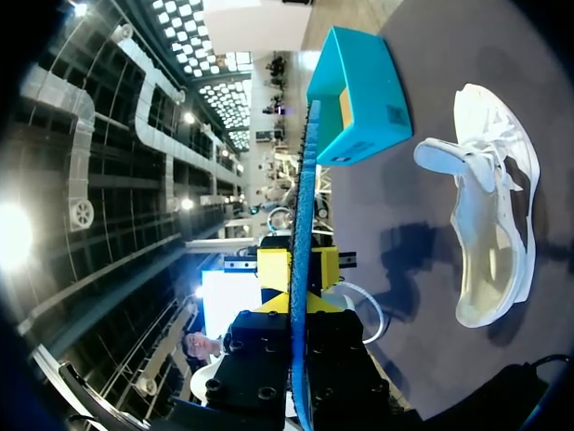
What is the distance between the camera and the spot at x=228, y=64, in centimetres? Around 532.3 cm.
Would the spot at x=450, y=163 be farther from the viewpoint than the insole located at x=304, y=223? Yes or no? Yes.
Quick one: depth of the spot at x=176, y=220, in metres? The spot at x=176, y=220 sits about 5.994 m away.
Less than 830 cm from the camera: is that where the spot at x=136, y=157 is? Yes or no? Yes.
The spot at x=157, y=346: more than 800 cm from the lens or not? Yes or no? No.
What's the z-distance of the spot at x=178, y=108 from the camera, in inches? About 217.1 in from the camera.
